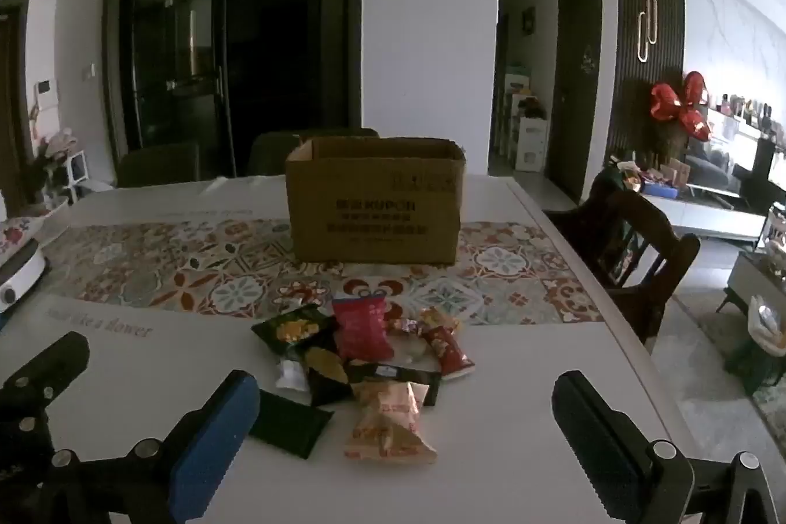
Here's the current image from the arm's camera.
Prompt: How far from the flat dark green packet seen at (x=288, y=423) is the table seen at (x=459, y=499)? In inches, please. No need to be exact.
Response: ~6 in

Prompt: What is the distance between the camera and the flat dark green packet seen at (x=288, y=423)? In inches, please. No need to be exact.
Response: The flat dark green packet seen at (x=288, y=423) sits about 10 in away.

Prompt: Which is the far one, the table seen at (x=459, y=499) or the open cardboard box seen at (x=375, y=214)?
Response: My answer is the open cardboard box.

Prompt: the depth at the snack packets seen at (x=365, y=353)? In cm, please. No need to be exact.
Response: About 34 cm from the camera.

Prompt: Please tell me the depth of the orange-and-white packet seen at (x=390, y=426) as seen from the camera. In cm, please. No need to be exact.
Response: Depth: 24 cm.

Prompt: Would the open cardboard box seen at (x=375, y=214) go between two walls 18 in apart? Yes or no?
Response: yes

